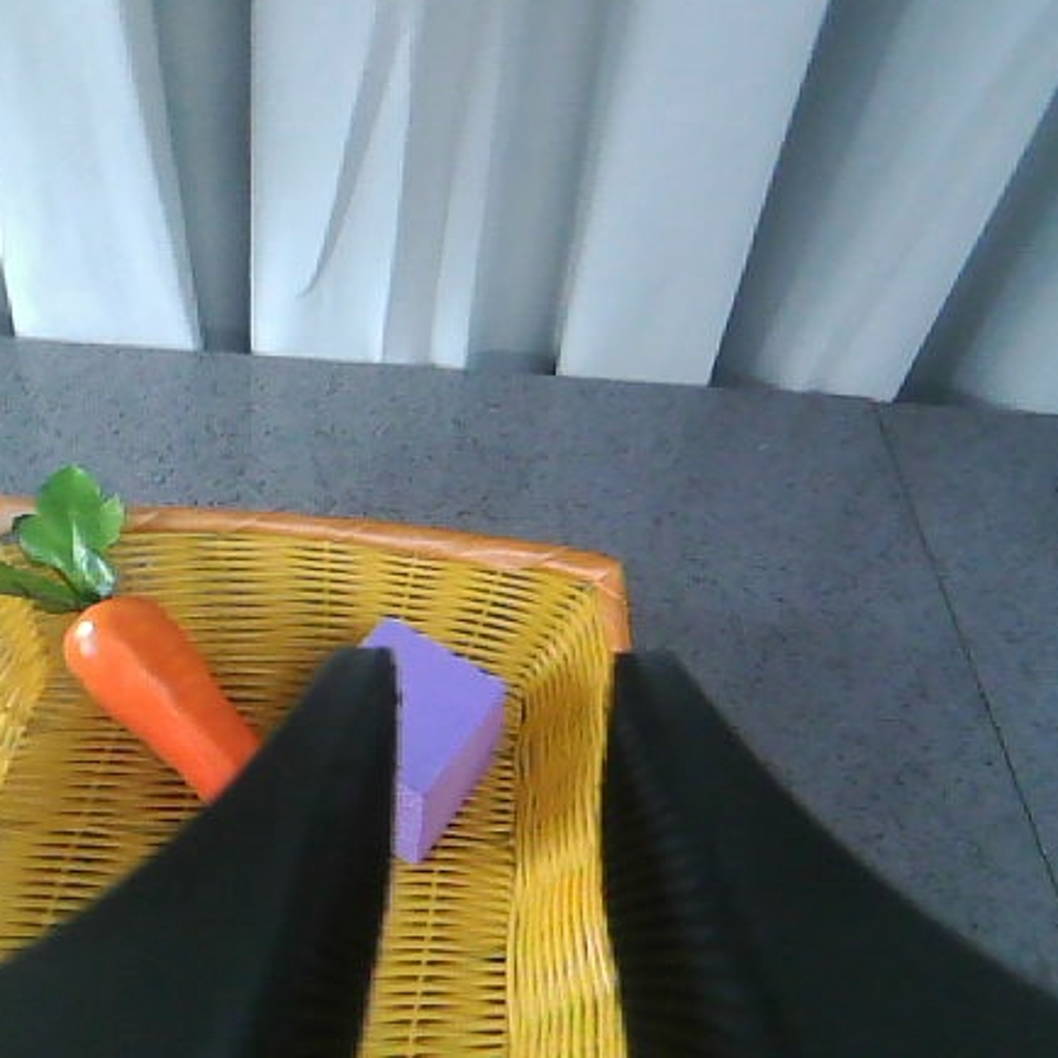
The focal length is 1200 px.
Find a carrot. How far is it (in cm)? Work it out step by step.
Pixel: (132, 656)
Edges: (17, 523), (250, 726)
Size in the image = √((250 − 17)² + (726 − 523)²) = 309 px
Actual size ≈ 12.8 cm
Depth = focal length × actual size ÷ size in the image = 1200 × 12.8 ÷ 309 = 49.7 cm
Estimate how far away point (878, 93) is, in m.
0.601
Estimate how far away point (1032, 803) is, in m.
0.565
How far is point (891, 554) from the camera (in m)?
0.662
